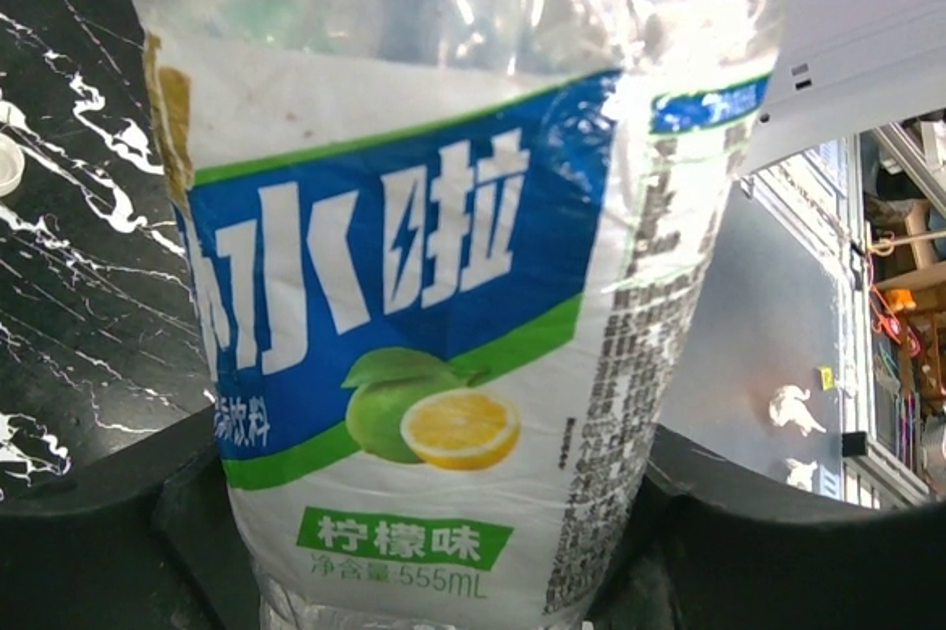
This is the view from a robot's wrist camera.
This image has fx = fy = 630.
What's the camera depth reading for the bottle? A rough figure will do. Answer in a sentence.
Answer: The range from the camera to the bottle is 5cm.
